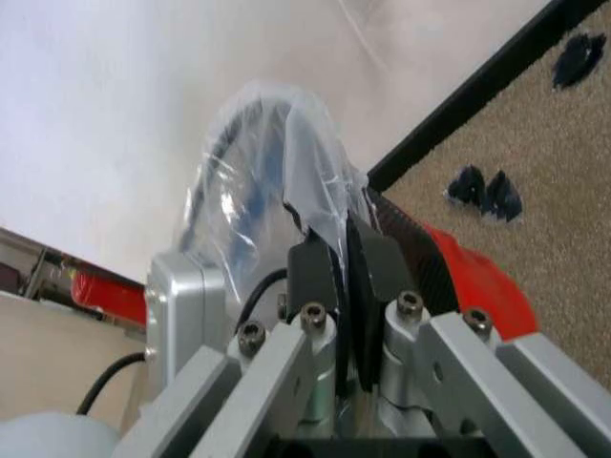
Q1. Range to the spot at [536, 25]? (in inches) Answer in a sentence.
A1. The spot at [536, 25] is at a depth of 16.3 in.

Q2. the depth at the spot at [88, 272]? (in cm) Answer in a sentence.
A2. The estimated depth of the spot at [88, 272] from the camera is 83.0 cm.

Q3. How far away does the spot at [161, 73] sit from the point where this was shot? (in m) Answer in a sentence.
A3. The depth of the spot at [161, 73] is 0.467 m.

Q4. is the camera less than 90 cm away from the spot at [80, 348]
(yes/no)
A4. no

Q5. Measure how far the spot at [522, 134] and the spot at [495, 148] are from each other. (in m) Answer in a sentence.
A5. The estimated distance from the spot at [495, 148] to the spot at [522, 134] is 0.036 m.

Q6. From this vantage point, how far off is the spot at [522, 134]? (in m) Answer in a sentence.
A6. The spot at [522, 134] appears at a camera distance of 0.432 m.

